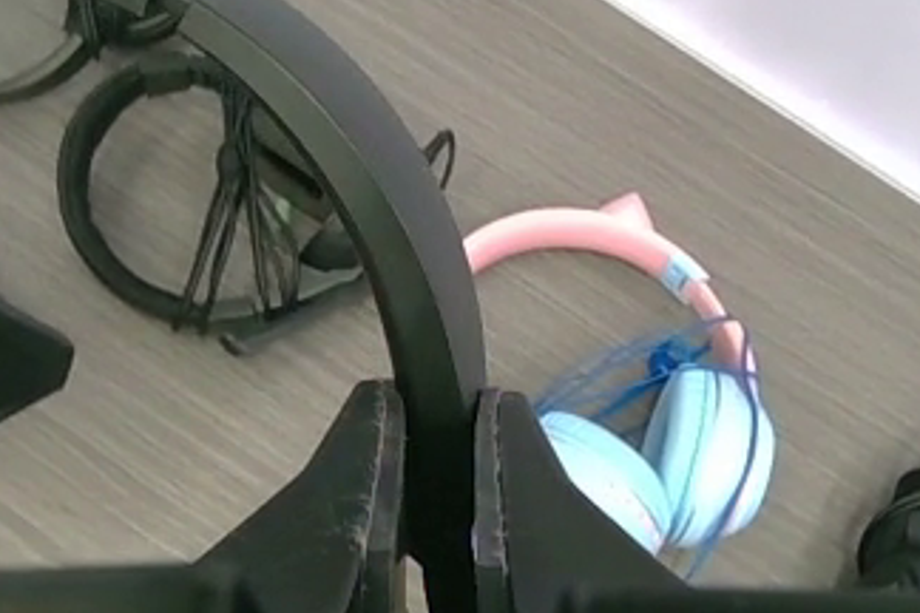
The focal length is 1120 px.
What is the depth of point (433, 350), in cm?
12.6
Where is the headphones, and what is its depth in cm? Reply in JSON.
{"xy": [680, 489], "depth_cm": 52.9}
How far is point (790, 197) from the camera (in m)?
0.70
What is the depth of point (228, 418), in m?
0.57
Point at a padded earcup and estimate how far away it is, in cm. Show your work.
Position in the image: (606, 469)
Edge pixels: (547, 415), (662, 520)
Size in the image = sqrt((662 - 547)^2 + (520 - 415)^2) = 156 px
Actual size: about 7.3 cm
Depth = focal length * actual size / size in the image = 1120 * 7.3 / 156 = 52.4 cm
